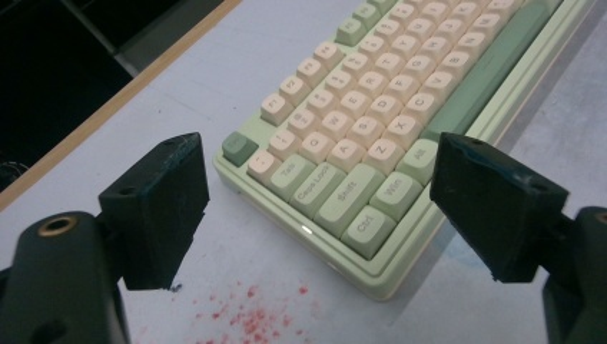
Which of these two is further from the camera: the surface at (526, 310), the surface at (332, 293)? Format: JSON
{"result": "surface at (332, 293)"}

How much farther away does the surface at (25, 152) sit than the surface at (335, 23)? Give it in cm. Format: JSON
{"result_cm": 105.5}

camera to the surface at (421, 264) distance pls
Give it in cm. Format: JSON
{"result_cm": 15.6}

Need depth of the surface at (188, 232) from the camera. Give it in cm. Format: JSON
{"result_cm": 9.1}

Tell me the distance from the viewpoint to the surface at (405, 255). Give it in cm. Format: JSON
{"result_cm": 14.5}

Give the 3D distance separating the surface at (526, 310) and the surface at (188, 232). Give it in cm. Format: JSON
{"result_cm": 14.0}

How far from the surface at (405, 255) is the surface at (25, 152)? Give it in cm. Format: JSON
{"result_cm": 177.9}

